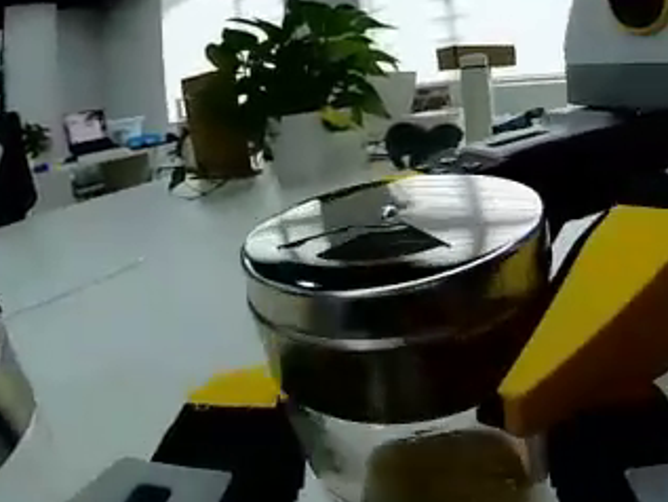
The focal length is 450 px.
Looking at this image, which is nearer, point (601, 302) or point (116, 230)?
point (601, 302)

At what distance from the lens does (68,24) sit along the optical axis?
13.231 ft

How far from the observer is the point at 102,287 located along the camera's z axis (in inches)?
16.57

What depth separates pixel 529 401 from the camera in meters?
0.05

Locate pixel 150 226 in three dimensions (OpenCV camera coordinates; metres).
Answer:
(-0.286, -0.027, 0.648)

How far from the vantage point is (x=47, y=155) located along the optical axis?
2625mm

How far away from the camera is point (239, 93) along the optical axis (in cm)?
86.6

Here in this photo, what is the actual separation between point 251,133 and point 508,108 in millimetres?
1656

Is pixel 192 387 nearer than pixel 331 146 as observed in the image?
Yes

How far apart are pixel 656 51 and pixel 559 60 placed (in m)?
2.18

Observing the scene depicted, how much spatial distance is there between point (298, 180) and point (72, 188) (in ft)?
13.06

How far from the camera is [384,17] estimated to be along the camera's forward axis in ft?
7.67

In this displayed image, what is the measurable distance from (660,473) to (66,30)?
18.662 feet

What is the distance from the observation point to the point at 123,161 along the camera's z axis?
123.06 inches

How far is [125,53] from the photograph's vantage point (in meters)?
4.22

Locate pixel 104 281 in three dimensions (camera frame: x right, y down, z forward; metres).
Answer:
(-0.252, 0.043, 0.439)

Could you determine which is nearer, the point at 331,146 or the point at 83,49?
the point at 331,146
